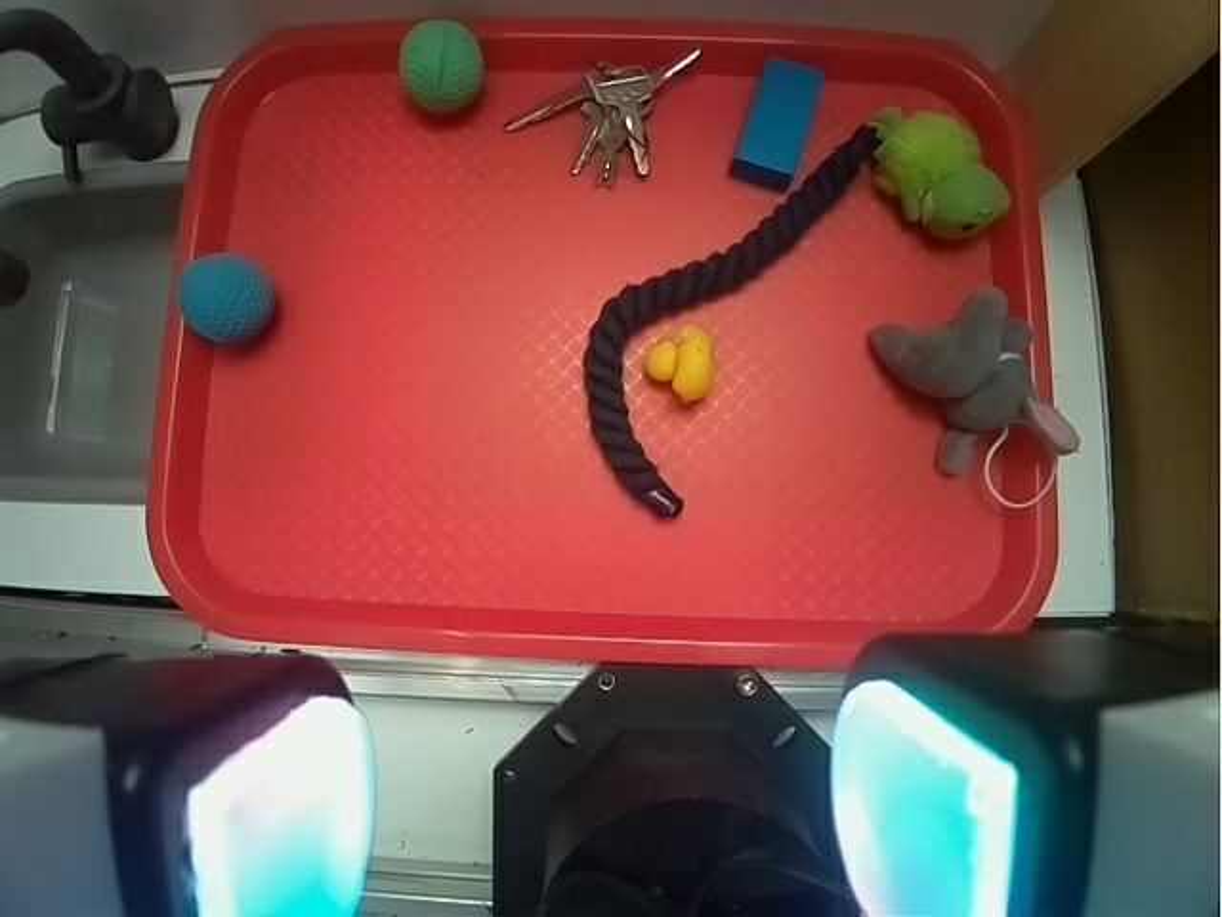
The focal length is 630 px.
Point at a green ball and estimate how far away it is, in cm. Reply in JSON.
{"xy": [442, 67], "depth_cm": 29.9}
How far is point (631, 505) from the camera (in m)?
0.300
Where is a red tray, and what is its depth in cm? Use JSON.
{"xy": [571, 623], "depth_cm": 28.8}
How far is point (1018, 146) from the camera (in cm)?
29.2
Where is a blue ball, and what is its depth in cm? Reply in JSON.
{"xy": [228, 297], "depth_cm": 28.6}
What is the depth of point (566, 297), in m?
0.310
